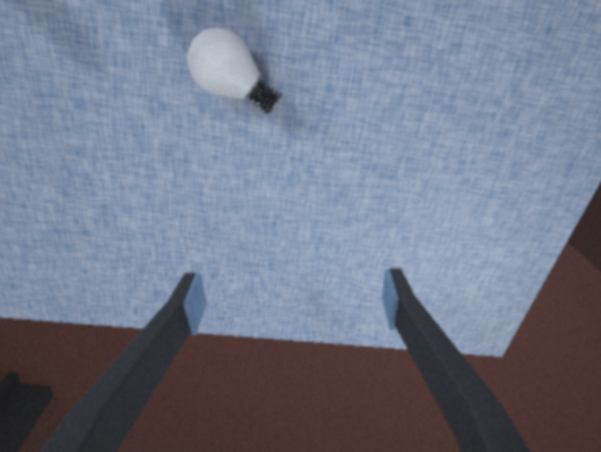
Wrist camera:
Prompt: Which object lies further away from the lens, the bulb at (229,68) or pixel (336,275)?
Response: pixel (336,275)

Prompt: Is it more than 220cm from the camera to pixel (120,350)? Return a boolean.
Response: false

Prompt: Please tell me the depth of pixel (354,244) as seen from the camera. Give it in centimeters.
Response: 28.8cm

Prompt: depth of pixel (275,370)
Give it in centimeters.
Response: 156.3cm

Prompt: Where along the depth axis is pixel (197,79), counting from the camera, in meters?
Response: 0.200m

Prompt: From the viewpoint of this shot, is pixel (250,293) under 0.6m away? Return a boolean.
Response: true

